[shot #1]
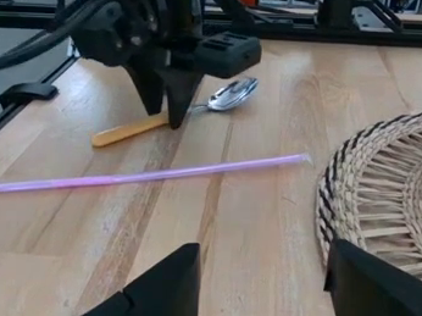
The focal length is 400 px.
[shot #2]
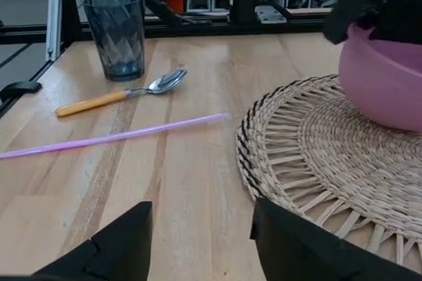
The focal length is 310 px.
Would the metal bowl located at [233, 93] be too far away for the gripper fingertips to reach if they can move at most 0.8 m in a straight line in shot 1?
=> No.
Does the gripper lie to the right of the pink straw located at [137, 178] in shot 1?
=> Yes.
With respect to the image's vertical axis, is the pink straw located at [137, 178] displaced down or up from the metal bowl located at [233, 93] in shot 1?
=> Down.
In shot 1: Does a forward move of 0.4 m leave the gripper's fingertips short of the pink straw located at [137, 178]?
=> No.
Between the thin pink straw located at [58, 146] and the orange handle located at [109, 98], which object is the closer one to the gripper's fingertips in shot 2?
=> The thin pink straw.
